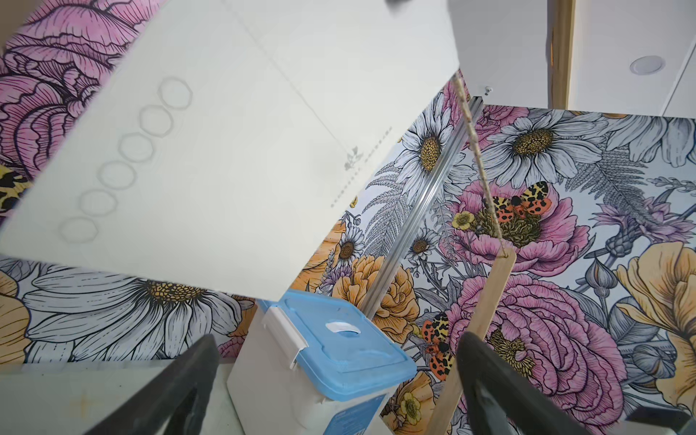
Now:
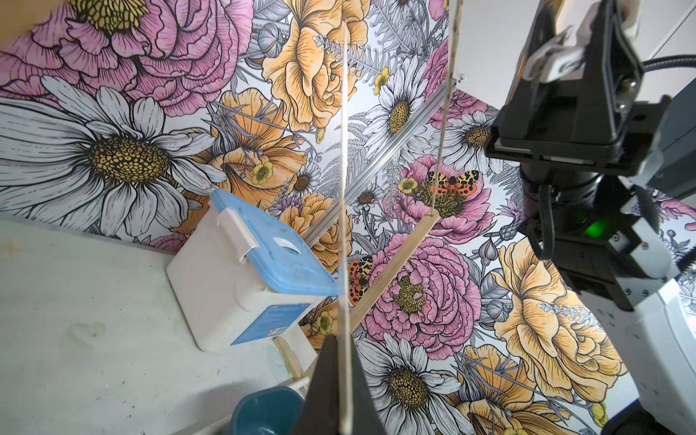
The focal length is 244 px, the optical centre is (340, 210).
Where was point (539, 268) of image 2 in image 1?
[692, 286]
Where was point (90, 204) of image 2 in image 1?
[153, 332]
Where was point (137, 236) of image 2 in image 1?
hidden
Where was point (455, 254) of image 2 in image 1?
[554, 290]
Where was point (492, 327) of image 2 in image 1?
[654, 389]
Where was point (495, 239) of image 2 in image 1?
[604, 259]
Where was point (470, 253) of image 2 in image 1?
[575, 285]
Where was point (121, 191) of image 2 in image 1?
[178, 312]
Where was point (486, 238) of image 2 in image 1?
[590, 260]
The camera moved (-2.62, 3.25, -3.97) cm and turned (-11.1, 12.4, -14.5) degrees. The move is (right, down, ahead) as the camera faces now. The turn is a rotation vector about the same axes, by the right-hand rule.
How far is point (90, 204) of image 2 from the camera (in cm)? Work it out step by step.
Match in image 1: (153, 332)
Lens distortion: small, but non-square pixels can throw off triangulation
Depth by eye: about 40.6 cm
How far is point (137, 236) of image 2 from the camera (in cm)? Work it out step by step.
Match in image 1: hidden, so can't triangulate
Depth by eye: about 49.4 cm
